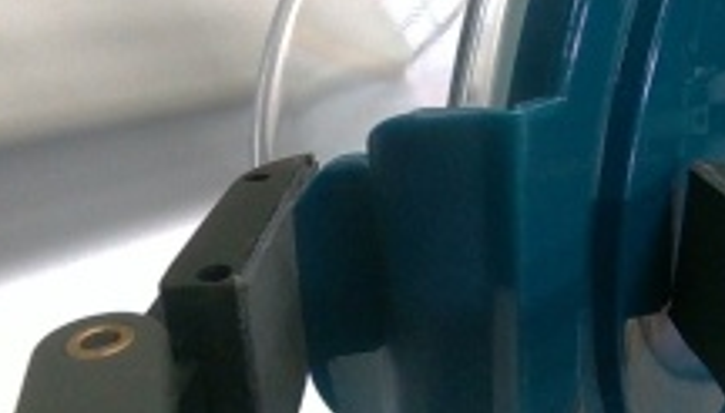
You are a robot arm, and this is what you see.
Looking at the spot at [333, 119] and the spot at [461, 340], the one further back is the spot at [333, 119].
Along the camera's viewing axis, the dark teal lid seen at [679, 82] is 10.6 centimeters out.
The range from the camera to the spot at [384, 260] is 9.4 centimeters.
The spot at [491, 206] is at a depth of 8.3 centimeters.
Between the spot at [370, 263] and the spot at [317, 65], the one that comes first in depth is the spot at [370, 263].
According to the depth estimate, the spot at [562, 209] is 8.8 centimeters from the camera.
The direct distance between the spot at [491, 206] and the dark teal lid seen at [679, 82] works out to 4.4 centimeters.
